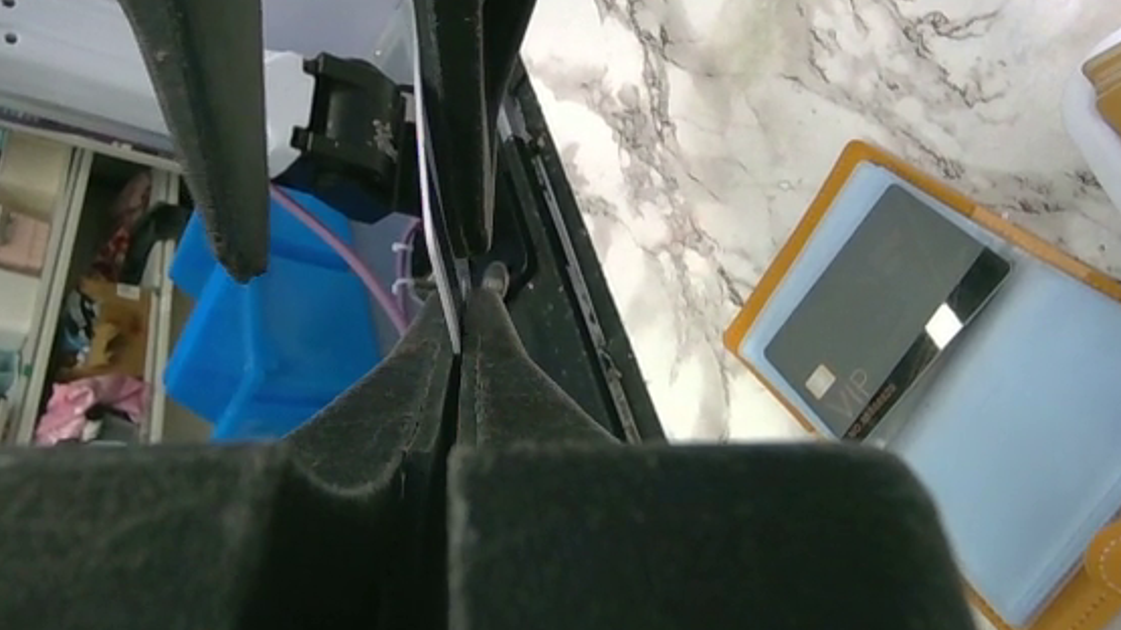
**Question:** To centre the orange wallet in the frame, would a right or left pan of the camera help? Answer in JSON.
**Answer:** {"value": "right"}

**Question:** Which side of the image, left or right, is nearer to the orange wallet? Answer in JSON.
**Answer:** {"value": "right"}

